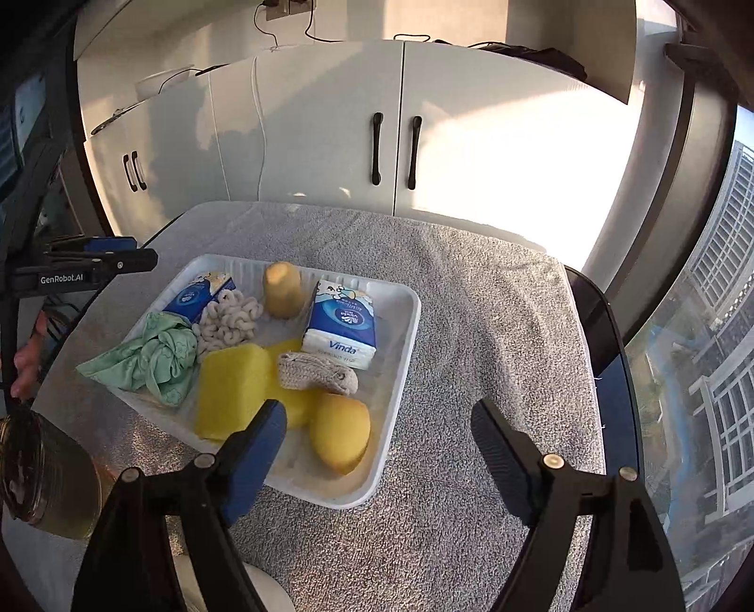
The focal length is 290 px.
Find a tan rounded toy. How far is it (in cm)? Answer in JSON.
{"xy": [282, 288], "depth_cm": 24.2}
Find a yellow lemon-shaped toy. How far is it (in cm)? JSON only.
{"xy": [339, 432], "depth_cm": 16.8}
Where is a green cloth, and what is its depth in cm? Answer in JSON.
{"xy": [151, 353], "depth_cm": 18.4}
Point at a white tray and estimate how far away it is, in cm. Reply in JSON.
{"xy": [406, 329], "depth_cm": 23.9}
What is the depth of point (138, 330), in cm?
22.5
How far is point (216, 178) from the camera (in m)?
0.521
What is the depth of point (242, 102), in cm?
37.5
